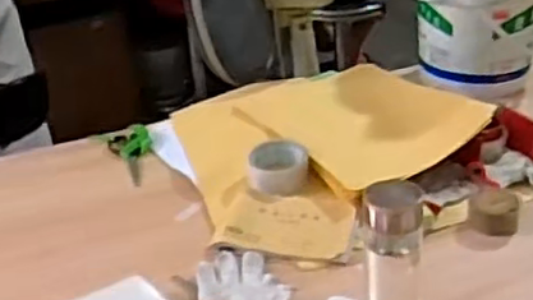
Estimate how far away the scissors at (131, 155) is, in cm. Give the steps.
Edge pixels: (108, 138), (140, 184)
Real span across the line of sight ≈ 9.1 cm
Span in the image = sqrt((140 - 108)^2 + (184 - 138)^2) = 56 px
Focal length ≈ 800 px
Distance from the camera = focal length * real span / span in the image = 800 * 9.1 / 56 = 130.0 cm
